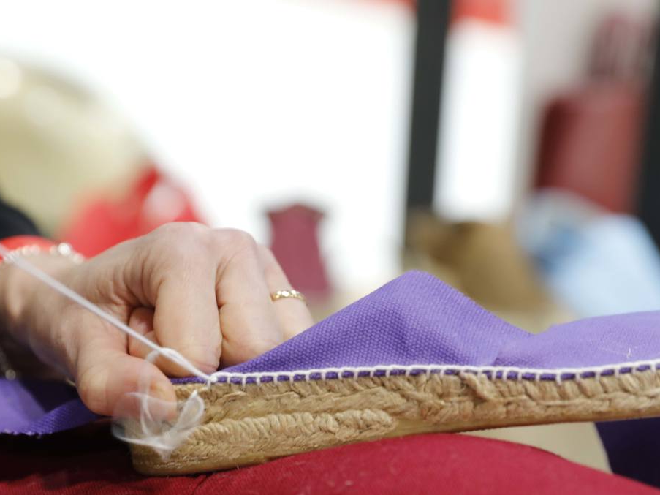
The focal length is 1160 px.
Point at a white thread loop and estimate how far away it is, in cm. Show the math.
Position in the image: (156, 416)
Endpoints: (122, 441), (196, 390)
Size in the image = sqrt((196 - 122)^2 + (441 - 390)^2) = 90 px
True size ≈ 3.2 cm
Depth = focal length * true size / size in the image = 1160 * 3.2 / 90 = 41.2 cm
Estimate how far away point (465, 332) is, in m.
0.42
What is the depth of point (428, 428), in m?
0.42
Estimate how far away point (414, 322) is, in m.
0.42
